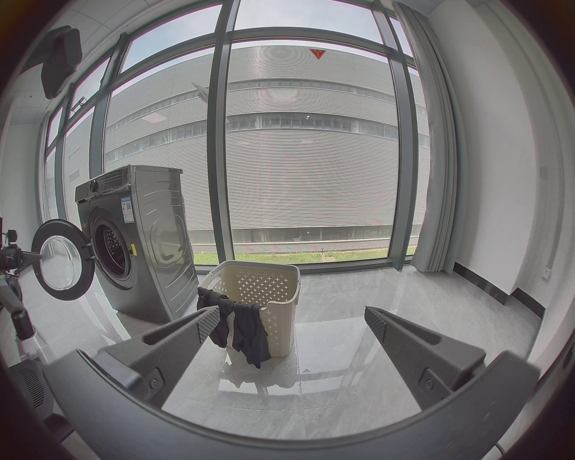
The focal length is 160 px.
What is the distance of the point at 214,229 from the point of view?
3.428 feet

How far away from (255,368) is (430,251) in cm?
154.2

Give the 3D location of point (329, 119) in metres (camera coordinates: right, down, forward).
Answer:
(0.315, -0.830, 1.002)

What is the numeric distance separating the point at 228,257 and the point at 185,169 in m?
0.77

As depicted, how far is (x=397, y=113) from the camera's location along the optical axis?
984mm

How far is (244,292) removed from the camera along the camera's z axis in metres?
0.78

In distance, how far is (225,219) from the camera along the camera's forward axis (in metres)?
1.10

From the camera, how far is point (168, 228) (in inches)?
27.92

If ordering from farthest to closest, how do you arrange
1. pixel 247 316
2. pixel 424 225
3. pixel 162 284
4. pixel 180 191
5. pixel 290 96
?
pixel 424 225 > pixel 290 96 > pixel 180 191 > pixel 162 284 > pixel 247 316

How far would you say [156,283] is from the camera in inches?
22.85

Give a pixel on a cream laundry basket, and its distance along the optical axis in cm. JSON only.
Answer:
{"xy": [263, 284], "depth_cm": 74.9}

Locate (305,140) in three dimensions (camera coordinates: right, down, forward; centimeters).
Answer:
(12.7, -65.7, 104.4)

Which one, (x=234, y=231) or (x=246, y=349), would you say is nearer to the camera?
(x=246, y=349)

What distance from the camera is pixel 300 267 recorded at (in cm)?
127.6

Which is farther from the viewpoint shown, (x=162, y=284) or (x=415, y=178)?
(x=415, y=178)

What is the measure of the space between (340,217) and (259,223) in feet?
2.15

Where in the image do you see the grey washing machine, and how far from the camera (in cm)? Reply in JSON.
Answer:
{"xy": [149, 234], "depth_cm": 56.9}

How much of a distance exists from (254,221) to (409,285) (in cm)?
133.6

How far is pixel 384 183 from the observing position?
116.6 centimetres

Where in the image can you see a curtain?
[434, 180]
